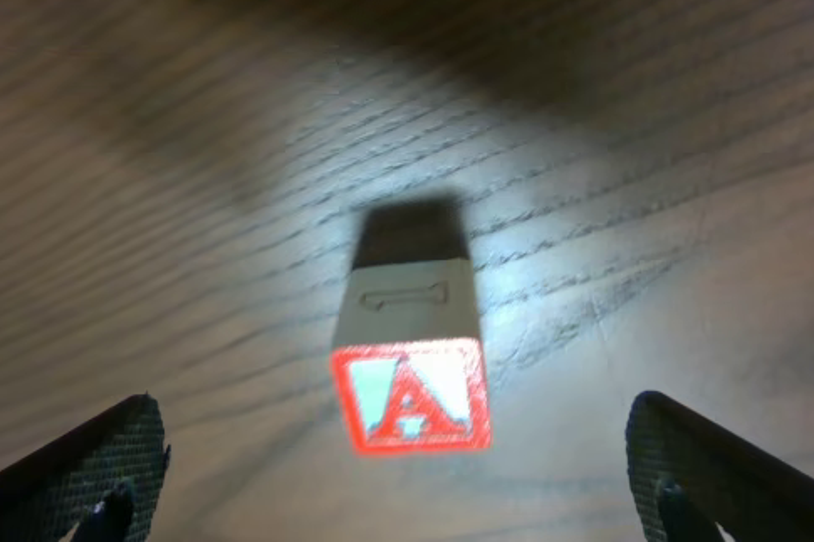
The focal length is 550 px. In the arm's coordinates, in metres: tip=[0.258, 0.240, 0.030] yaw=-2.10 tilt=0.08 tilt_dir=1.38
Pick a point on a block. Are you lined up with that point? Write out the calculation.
Block: pixel (410, 364)
Where the gripper would land: (392, 381)
Error right in the picture ≈ 0.003 m
Error up in the picture ≈ 0.004 m
Picture right, in the arm's axes = (cos(yaw), sin(yaw)) = (cos(-2.10), sin(-2.10)) = (-0.505, -0.863)
Picture up, in the arm's axes = (-sin(yaw), cos(yaw)) = (0.863, -0.505)
Move = error right × picture right + error up × picture up = 0.003 × (-0.505, -0.863) + 0.004 × (0.863, -0.505) = (0.002, -0.005) m
Target = tip + move = (0.258, 0.240) + (0.002, -0.005) = (0.260, 0.235) m
Length of the move = √(0.002² + (-0.005)²) = 0.005 m
Lined up (within 0.02 m)? 0.005 < 0.02, so yes
